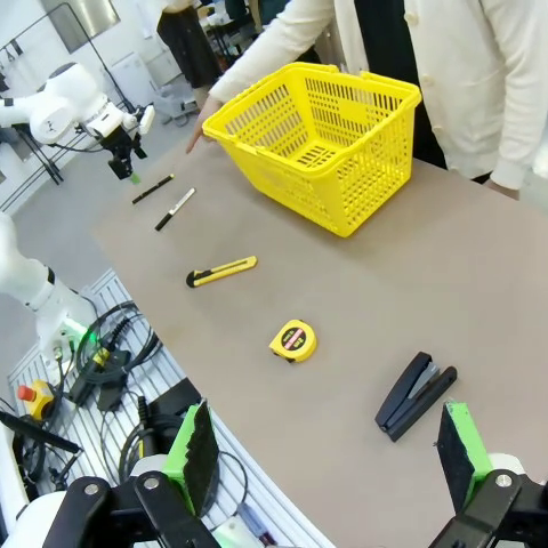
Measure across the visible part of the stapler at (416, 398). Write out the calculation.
Real size ≈ 5.1 cm
Endpoints: (398, 380), (427, 408)
Size in pixels = sqrt((427 - 398)^2 + (408 - 380)^2) = 40 px
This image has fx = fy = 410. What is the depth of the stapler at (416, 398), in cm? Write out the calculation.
Depth = focal length * real size / size in pixels = 410 * 5.1 / 40 = 52.3 cm
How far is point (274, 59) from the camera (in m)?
0.877
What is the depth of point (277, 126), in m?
0.842
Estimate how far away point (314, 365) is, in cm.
59.6
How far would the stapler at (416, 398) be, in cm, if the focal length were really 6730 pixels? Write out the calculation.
Depth = focal length * real size / size in pixels = 6730 * 5.1 / 40 = 858.1 cm
